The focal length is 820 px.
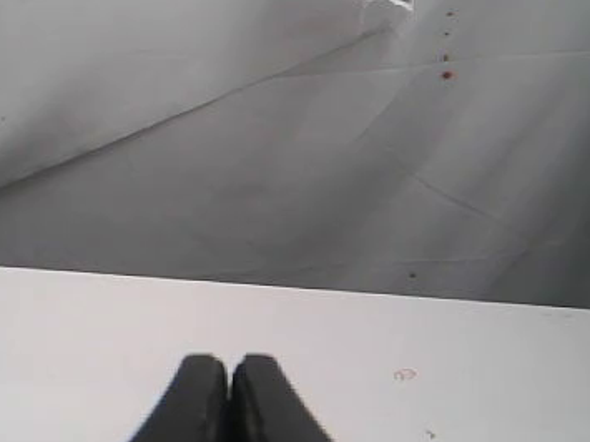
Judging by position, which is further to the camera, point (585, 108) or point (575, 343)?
point (585, 108)

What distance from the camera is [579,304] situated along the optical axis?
3.294ft

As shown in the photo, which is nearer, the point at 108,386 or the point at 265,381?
the point at 265,381

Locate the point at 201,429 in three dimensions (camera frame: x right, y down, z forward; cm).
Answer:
(-1.0, 2.3, 9.1)

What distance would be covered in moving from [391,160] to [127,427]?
53.5cm

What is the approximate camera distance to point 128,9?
0.91 metres

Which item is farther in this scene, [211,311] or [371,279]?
[371,279]

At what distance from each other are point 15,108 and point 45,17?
0.374 feet

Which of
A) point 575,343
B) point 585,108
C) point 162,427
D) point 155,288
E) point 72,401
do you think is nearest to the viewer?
point 162,427

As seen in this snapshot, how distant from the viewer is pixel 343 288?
1.01 metres

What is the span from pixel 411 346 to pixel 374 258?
376 millimetres

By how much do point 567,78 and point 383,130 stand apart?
19.9 cm

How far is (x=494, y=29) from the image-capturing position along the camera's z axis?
90.4cm

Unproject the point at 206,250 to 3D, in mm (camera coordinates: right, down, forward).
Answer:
(-108, 36, 999)

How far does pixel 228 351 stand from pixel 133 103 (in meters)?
0.43

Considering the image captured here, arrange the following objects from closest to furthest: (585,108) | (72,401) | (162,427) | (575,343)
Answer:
(162,427) < (72,401) < (575,343) < (585,108)

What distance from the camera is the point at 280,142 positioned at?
951 mm

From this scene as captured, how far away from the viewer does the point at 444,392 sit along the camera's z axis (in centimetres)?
56.1

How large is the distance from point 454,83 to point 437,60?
32 mm

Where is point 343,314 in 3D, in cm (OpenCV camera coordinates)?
(3.8, 7.6, 66.4)

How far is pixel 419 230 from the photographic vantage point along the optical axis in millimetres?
980

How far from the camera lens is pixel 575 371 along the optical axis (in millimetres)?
597

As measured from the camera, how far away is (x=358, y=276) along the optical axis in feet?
3.29
